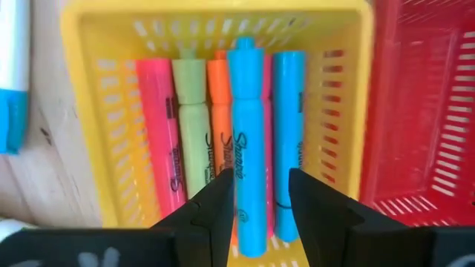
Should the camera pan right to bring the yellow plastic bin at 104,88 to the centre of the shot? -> no
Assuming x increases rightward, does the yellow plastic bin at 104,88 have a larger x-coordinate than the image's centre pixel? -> no
